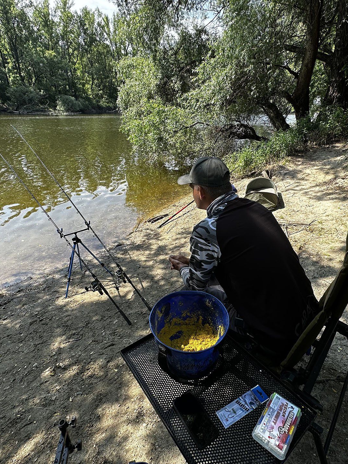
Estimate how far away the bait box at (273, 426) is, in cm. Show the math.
Edges: (291, 402), (267, 449)
Physical size ≈ 26.6 cm
Apparent size = √((291 − 267)² + (449 − 402)²) = 53 px
Focal length ≈ 260 px
Depth = focal length × physical size ÷ apparent size = 260 × 26.6 ÷ 53 = 130.5 cm
